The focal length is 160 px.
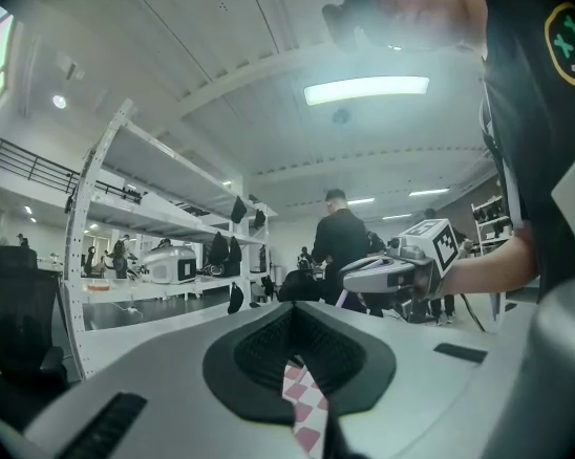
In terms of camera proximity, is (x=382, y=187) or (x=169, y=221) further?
(x=382, y=187)

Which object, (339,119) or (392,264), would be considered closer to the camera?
(392,264)

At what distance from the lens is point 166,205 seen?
4.731 metres

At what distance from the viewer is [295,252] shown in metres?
5.598

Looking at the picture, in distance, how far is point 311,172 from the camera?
293.4 centimetres

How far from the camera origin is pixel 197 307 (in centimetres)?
304.1

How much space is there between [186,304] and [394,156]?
5.405 metres

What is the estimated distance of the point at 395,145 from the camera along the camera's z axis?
2.284m

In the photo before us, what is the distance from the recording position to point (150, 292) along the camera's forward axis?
0.647 meters

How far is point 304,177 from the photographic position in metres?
3.136

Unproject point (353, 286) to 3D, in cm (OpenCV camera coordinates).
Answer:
(8.5, 7.4, 19.0)

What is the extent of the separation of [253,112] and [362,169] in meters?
2.240

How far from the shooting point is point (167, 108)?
1209mm

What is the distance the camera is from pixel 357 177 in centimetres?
337.3

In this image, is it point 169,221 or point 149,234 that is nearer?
point 169,221

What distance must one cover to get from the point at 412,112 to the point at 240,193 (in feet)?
9.644

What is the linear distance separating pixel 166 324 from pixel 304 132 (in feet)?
9.129

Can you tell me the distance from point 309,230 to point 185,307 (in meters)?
4.349

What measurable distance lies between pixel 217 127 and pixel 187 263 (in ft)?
6.024

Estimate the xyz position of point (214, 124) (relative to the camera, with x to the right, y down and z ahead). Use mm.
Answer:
(-970, -1404, 1766)

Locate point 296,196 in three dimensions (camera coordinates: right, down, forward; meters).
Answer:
(0.245, -0.910, 4.286)

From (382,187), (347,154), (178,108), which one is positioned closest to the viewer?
(178,108)

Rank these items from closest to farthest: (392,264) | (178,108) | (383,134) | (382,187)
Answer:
(392,264), (178,108), (383,134), (382,187)
